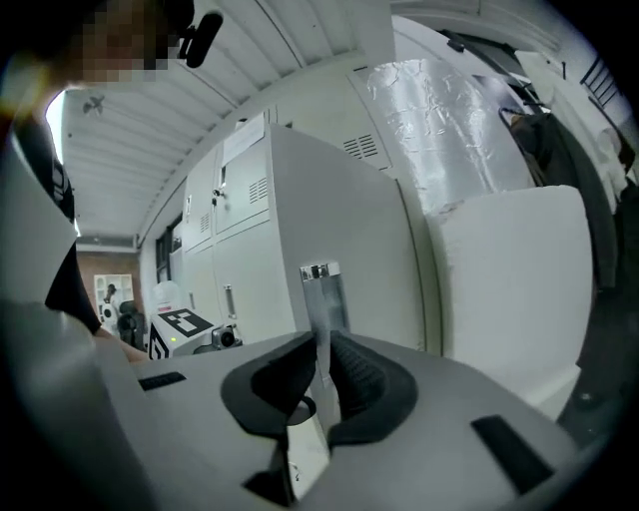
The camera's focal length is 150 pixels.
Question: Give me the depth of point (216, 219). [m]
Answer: around 0.461 metres

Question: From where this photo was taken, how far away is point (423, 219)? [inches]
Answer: around 9.9 inches

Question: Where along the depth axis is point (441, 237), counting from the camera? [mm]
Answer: around 223 millimetres

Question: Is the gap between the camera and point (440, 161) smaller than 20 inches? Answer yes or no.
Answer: yes

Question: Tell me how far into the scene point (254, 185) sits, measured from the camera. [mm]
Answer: around 400 millimetres

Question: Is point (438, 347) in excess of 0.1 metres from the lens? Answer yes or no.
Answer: yes

